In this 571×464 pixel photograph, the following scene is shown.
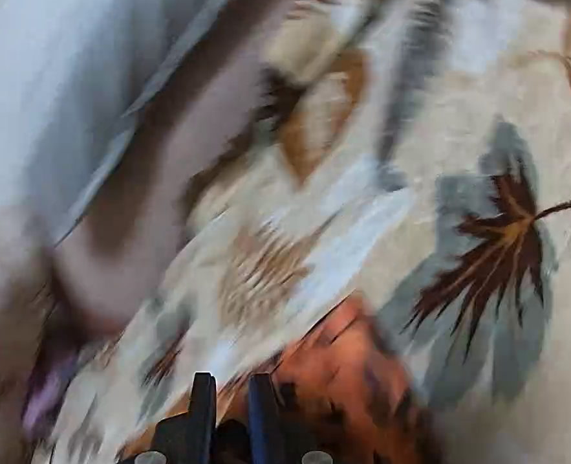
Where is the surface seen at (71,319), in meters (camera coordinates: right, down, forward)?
(-0.387, 0.154, 0.635)

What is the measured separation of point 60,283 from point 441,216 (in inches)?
23.04

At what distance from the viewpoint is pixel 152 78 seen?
1.386ft

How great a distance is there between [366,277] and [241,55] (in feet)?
1.06

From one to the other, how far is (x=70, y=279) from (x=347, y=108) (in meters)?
0.49

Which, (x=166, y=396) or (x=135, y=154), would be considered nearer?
(x=166, y=396)

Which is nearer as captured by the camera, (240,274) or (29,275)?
(240,274)

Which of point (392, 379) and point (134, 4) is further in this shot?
point (134, 4)

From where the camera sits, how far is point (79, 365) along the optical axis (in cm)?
61.5

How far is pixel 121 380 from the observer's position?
0.52m

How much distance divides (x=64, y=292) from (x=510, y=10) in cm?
70.5

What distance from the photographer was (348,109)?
1.261 feet

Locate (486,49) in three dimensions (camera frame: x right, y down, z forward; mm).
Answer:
(159, -143, 256)

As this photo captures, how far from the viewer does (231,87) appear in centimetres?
46.0

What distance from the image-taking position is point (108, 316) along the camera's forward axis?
1.964ft

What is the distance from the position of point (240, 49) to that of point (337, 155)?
0.20 m

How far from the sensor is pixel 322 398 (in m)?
0.22

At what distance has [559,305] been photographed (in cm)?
16.4

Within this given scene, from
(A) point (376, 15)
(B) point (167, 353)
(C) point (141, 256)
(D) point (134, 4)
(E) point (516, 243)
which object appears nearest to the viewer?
(E) point (516, 243)

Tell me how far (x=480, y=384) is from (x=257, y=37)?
0.43m

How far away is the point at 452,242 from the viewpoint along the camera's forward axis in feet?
0.76

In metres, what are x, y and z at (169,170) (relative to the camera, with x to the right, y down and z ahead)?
(-0.150, -0.083, 0.502)

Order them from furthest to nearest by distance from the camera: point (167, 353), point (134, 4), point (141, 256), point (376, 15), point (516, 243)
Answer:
point (141, 256)
point (167, 353)
point (376, 15)
point (134, 4)
point (516, 243)
